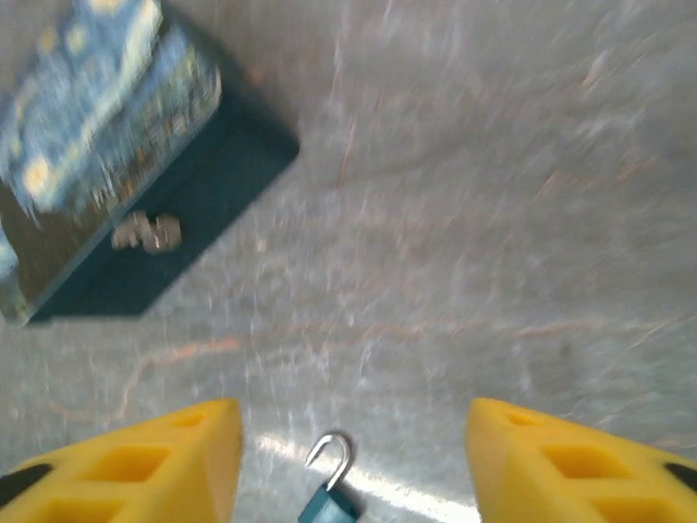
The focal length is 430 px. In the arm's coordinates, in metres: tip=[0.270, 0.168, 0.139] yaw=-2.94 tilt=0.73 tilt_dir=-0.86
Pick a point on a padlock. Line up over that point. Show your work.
Padlock: at (330, 506)
Going straight down, the gripper lands at: (455, 370)
Error right in the image ≈ -0.061 m
Error up in the image ≈ -0.066 m
Image right, in the arm's axes = (cos(yaw), sin(yaw)) = (cos(-2.94), sin(-2.94)) = (-0.980, -0.200)
Image up, in the arm's axes = (-sin(yaw), cos(yaw)) = (0.200, -0.980)
Move = error right × image right + error up × image up = -0.061 × (-0.980, -0.200) + (-0.066) × (0.200, -0.980) = (0.047, 0.077) m
Goal = tip + move = (0.270, 0.168) + (0.047, 0.077) = (0.317, 0.245) m
Length of the move = √(0.047² + 0.077²) = 0.090 m
Lined up to begin with (within 0.02 m)? 0.090 ≥ 0.02, so no
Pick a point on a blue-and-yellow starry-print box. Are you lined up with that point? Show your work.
Blue-and-yellow starry-print box: at (129, 117)
Going straight down, the gripper lands at: (455, 370)
Error right in the image ≈ -0.136 m
Error up in the image ≈ 0.121 m
Image right, in the arm's axes = (cos(yaw), sin(yaw)) = (cos(-2.94), sin(-2.94)) = (-0.980, -0.200)
Image up, in the arm's axes = (-sin(yaw), cos(yaw)) = (0.200, -0.980)
Move = error right × image right + error up × image up = -0.136 × (-0.980, -0.200) + 0.121 × (0.200, -0.980) = (0.157, -0.091) m
Goal = tip + move = (0.270, 0.168) + (0.157, -0.091) = (0.427, 0.077) m
Length of the move = √(0.157² + (-0.091)²) = 0.181 m
Lined up (within 0.02 m)? 0.181 ≥ 0.02, so no
